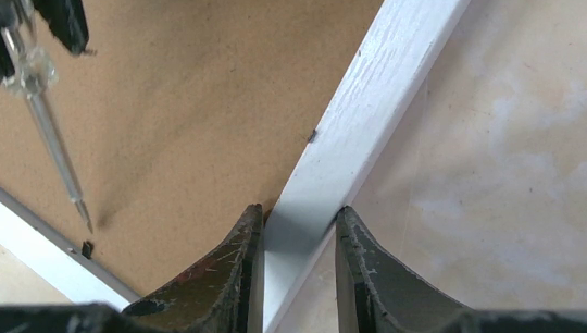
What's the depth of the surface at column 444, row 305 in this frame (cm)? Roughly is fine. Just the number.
8
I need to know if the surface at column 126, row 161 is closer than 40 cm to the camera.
Yes.
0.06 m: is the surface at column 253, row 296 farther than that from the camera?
Yes.
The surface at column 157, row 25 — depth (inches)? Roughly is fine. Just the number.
6
